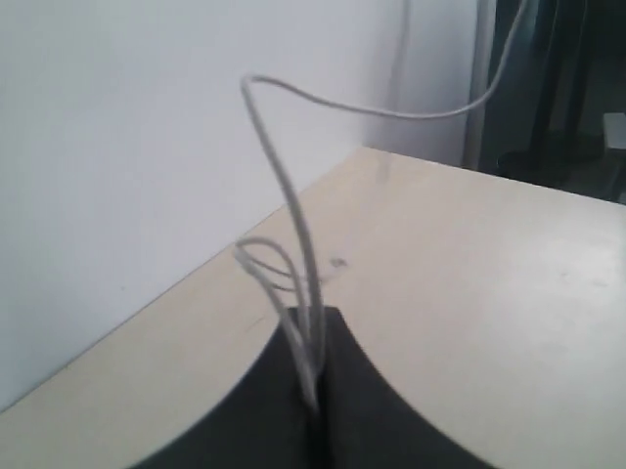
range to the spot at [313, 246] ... 27.4 inches
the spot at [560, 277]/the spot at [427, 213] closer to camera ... the spot at [560, 277]
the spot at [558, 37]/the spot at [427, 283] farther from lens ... the spot at [558, 37]
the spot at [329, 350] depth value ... 3.7 inches
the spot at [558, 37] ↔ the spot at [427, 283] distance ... 79.5 inches
